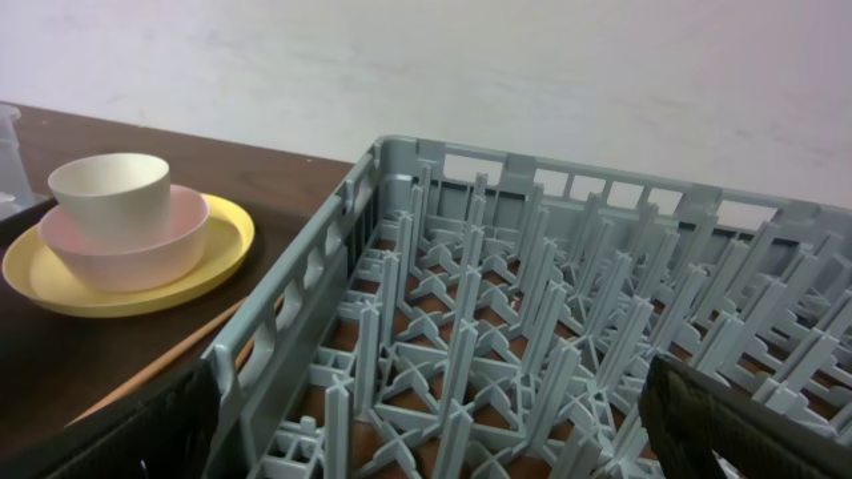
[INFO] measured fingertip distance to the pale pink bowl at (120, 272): 0.32 metres
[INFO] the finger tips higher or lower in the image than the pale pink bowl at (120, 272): lower
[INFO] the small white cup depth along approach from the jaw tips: 0.21 metres
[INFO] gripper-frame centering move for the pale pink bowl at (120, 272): 0.23 metres left; 0.08 metres down
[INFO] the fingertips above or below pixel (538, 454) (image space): above
